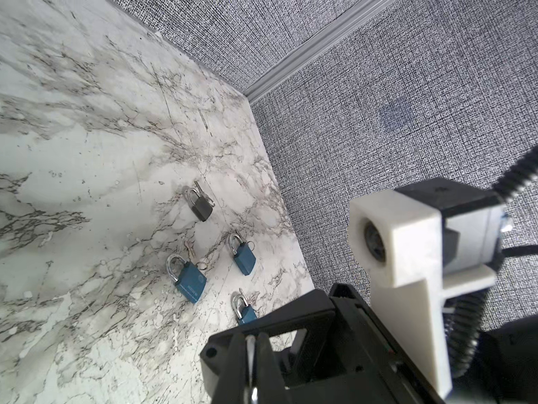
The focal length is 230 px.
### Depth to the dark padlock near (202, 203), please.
It's 37.2 centimetres away.

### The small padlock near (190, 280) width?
It's about 3.4 centimetres across.

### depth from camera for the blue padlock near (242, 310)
Close to 37.8 centimetres.

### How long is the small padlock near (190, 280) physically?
6.1 centimetres, roughly.

